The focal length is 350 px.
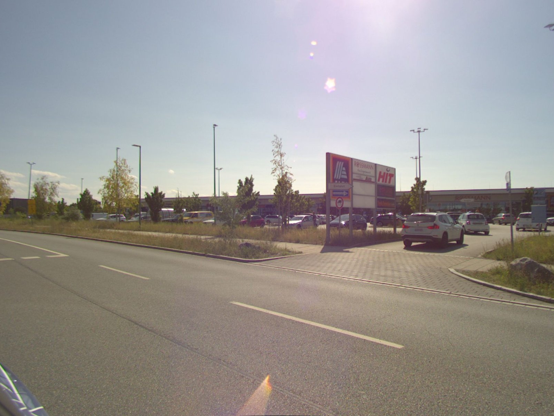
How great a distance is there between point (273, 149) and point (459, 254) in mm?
12676

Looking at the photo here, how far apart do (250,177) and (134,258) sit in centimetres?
2120

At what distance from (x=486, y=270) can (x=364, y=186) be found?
11611mm

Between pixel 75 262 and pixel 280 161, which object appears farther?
pixel 280 161

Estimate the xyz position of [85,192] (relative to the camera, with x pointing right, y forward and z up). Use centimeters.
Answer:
(-2820, 5137, 227)

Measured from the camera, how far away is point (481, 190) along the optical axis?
6634 cm

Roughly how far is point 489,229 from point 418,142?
16.1m

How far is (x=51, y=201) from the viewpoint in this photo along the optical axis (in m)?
47.6

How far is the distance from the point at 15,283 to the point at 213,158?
2899cm

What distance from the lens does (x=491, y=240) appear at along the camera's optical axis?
19270mm

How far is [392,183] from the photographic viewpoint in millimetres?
23269

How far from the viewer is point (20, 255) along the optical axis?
12445 millimetres

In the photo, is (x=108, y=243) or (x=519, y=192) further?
(x=519, y=192)

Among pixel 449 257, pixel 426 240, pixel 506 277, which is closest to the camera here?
pixel 506 277

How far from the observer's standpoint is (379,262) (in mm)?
11127

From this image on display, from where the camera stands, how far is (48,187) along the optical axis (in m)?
46.9

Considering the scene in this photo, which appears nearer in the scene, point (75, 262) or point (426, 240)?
point (75, 262)

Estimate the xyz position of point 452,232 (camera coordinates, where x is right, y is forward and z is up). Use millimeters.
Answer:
(7950, 15486, -1072)

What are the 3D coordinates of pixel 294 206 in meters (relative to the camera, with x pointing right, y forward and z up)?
(1.46, 28.16, 0.12)

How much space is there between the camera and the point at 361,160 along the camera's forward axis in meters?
20.4

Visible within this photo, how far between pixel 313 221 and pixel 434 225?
17753 mm

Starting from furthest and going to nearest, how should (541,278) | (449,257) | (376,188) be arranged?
(376,188) > (449,257) > (541,278)

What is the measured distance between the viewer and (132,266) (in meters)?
10.1
